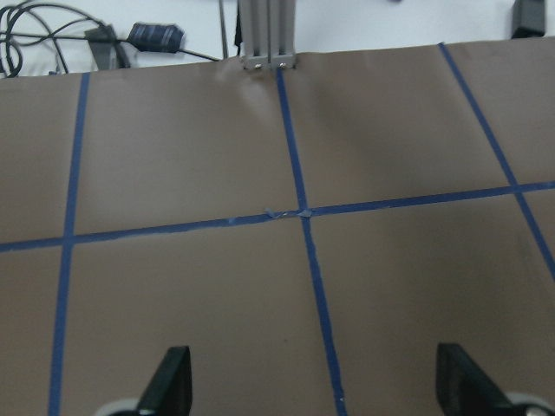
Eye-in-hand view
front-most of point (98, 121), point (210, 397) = point (210, 397)
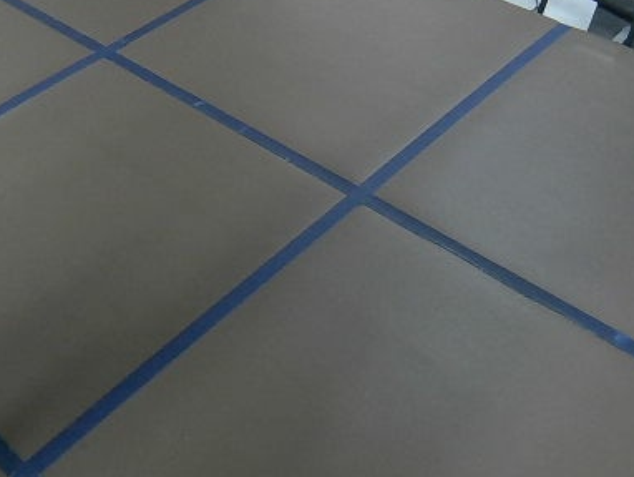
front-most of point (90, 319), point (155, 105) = point (90, 319)
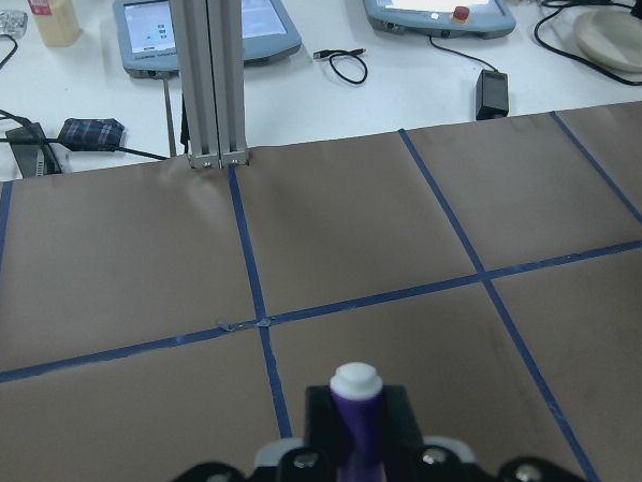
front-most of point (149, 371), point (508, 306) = point (149, 371)
